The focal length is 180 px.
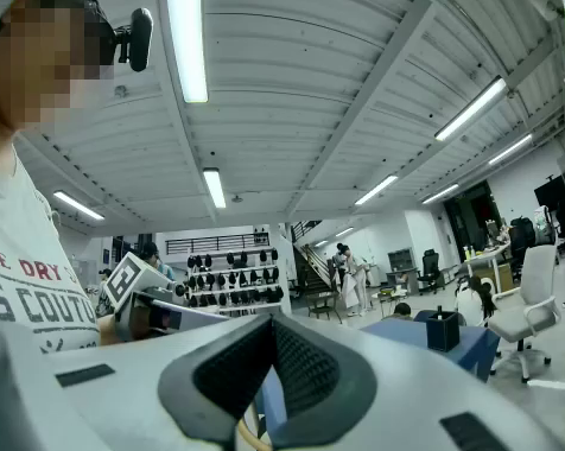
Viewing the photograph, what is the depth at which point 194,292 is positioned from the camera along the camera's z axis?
3.191 metres

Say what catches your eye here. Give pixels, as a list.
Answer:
- pen holder (442, 332)

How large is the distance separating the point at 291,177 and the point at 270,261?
182.2 cm

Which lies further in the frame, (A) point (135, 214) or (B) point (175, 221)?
(B) point (175, 221)

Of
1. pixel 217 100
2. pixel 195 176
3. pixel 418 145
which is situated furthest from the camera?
pixel 418 145

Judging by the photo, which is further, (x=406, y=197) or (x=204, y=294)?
(x=406, y=197)

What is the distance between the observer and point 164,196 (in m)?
2.899

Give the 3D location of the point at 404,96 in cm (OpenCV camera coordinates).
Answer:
(149.2, -155.2, 165.5)

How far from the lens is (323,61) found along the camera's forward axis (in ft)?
4.135

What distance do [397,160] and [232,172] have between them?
3092 mm

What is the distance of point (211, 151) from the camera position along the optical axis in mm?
2166

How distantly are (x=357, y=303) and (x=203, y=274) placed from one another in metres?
3.386

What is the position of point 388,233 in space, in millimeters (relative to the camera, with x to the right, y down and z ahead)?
(3036, 230, 4721)

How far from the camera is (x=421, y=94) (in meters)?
1.594

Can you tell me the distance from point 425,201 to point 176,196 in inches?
245.06

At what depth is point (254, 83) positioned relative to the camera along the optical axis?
55.38 inches

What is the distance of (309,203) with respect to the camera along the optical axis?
4.443 m

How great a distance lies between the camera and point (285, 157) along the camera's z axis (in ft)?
8.512
